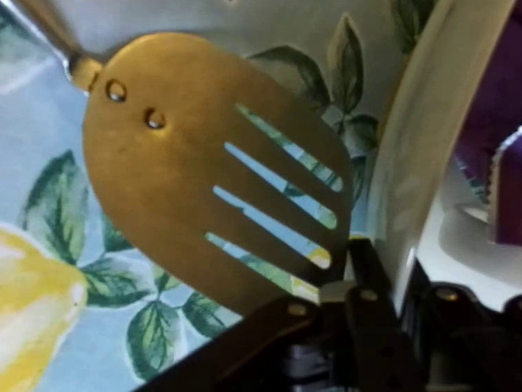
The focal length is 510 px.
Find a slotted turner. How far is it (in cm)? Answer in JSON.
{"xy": [168, 180], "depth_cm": 14.1}
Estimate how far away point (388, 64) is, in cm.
20.3
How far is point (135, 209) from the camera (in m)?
0.138
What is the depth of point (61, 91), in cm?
11.6
